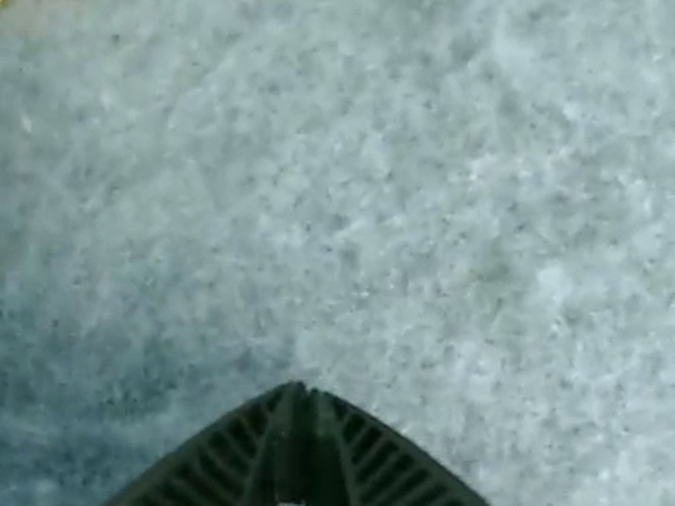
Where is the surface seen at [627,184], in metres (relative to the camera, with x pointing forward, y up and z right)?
(0.138, 0.013, 0.054)

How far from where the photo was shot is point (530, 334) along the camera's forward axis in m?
0.135

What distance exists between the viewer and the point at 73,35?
0.489 feet

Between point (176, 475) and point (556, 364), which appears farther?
point (556, 364)

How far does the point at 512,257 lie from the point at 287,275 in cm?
4.2

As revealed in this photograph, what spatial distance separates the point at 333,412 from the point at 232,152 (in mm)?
55

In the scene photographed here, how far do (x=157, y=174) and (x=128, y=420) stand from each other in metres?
0.046

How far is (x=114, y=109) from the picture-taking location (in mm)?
146

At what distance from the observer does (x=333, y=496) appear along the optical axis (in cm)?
11.0

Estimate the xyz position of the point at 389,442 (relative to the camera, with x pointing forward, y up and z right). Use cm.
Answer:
(10.8, -2.8, 0.8)

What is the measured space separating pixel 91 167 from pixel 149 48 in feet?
0.085

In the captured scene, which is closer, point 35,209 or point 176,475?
point 176,475

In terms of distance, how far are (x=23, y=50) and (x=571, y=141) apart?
10.7cm

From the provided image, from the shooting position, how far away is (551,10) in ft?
0.472

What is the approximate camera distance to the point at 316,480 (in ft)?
0.379

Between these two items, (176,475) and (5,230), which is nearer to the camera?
(176,475)

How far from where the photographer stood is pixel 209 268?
14.1 centimetres

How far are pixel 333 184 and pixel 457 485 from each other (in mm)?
64

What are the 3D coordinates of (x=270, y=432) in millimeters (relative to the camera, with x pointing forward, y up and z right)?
(111, -27, -10)

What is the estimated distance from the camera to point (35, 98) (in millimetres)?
148

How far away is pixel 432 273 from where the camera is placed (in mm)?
138
